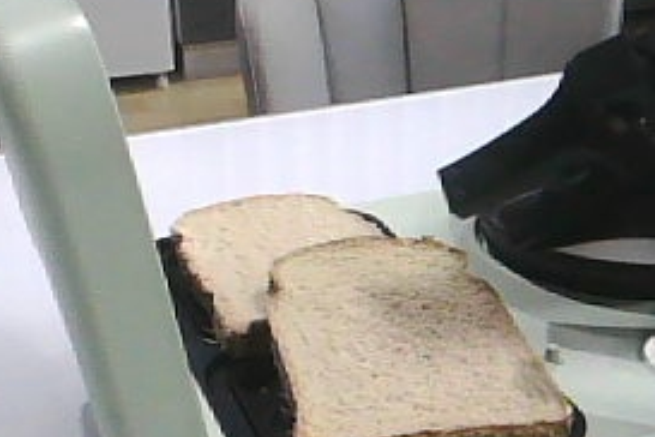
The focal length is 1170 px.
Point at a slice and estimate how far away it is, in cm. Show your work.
Position in the image: (409, 368)
Edge pixels: (280, 362), (524, 340)
Size in pixels = sqrt((524 - 280)^2 + (362 - 340)^2) = 245 px
Real size ≈ 10.2 cm
Depth = focal length * real size / size in pixels = 1170 * 10.2 / 245 = 48.7 cm
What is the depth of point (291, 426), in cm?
47.6
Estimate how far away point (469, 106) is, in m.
0.980
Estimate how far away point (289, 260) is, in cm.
52.7
